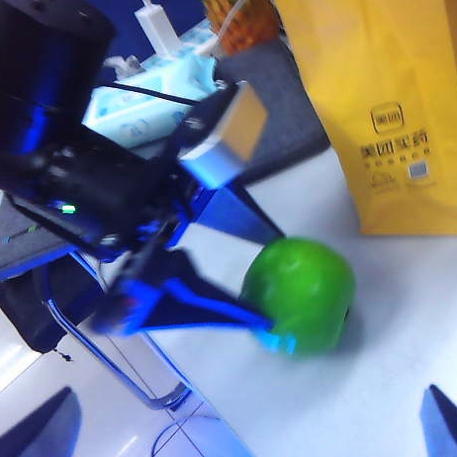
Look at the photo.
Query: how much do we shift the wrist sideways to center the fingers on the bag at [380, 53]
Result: 5.5cm to the right.
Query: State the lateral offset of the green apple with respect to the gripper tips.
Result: 1.0cm to the right.
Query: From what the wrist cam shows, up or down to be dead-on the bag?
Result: Up.
